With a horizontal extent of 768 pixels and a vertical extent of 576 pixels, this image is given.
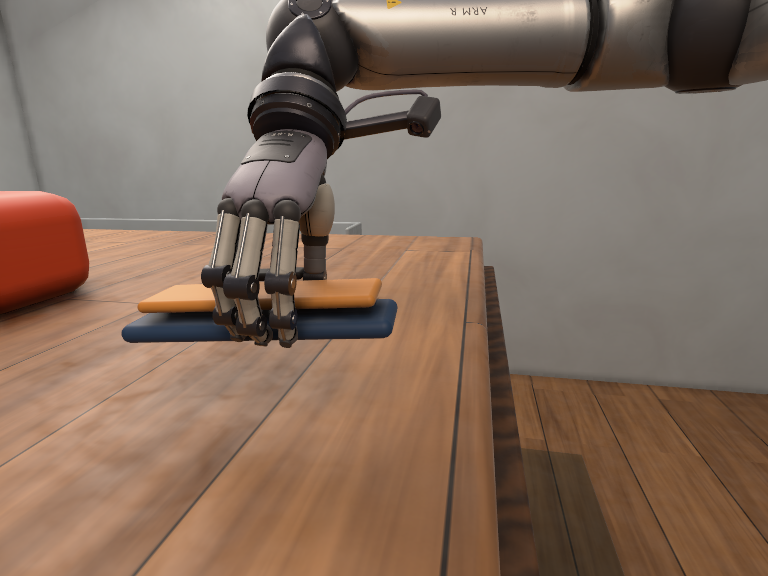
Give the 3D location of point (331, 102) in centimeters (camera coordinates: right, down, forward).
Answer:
(-3.4, -11.9, 28.2)

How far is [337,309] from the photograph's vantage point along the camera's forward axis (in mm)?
277

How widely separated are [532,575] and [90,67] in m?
2.55

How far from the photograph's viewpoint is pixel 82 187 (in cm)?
218.8

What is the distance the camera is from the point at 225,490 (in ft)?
0.78

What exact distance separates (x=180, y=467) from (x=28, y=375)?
0.714 ft

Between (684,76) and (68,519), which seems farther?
(684,76)

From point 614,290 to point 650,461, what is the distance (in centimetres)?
68.4

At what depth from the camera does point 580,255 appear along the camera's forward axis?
179.8cm

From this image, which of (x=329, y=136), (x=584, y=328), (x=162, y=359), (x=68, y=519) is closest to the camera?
(x=68, y=519)

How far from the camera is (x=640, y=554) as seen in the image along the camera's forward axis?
1070 millimetres

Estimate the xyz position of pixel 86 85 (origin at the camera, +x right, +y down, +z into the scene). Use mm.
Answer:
(-1376, -937, 2038)

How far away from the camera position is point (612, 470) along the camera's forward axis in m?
1.36

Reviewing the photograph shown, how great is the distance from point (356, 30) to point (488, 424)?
0.28 meters

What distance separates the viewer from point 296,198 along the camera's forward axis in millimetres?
239

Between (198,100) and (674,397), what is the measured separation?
237.2 cm

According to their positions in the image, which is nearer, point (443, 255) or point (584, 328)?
point (443, 255)

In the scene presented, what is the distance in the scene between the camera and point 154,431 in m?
0.29

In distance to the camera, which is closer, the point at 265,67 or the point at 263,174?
the point at 263,174

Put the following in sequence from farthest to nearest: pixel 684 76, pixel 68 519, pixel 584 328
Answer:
1. pixel 584 328
2. pixel 684 76
3. pixel 68 519

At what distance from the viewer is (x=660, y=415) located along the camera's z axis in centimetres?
165.5

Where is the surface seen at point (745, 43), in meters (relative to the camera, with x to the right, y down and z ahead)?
(0.228, -0.154, 0.277)

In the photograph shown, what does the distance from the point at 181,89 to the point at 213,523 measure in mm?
2160
